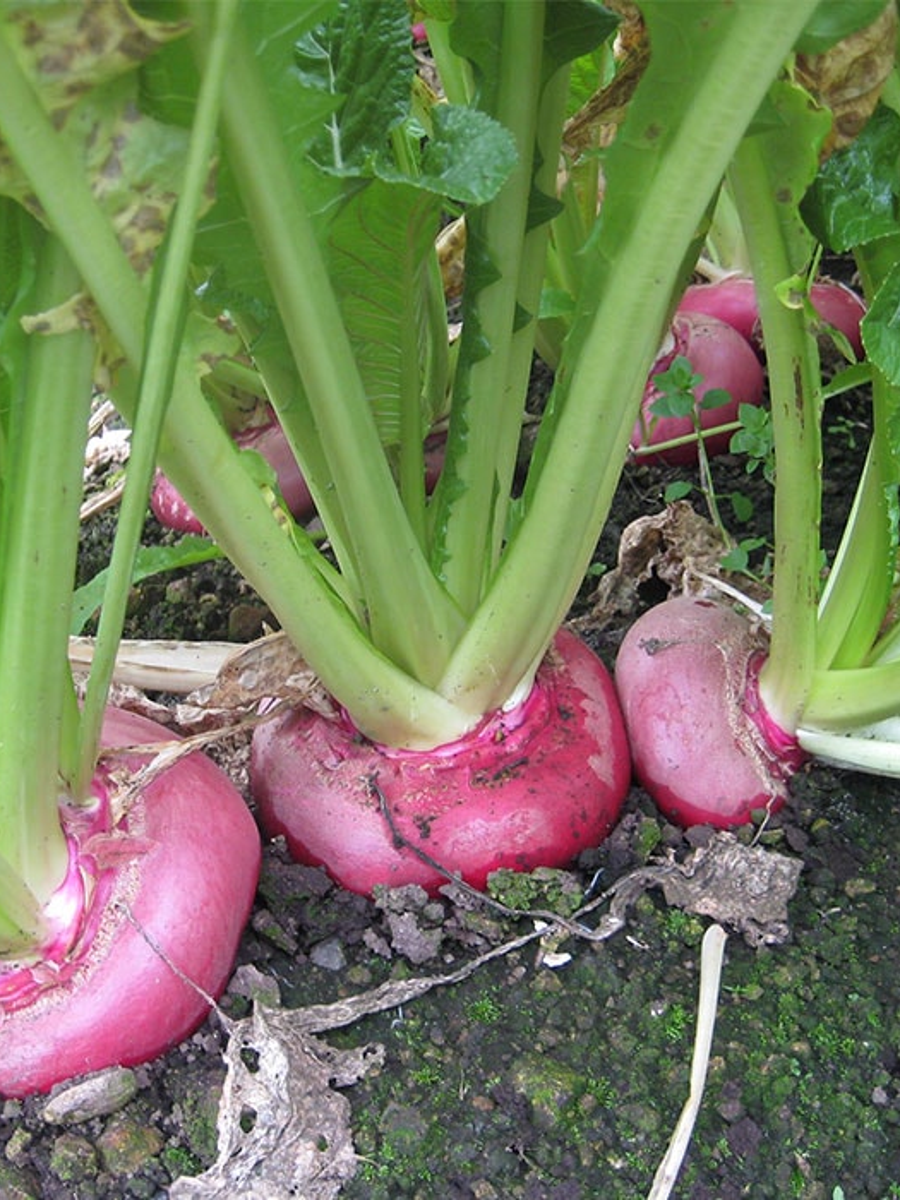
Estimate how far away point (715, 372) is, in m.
0.532
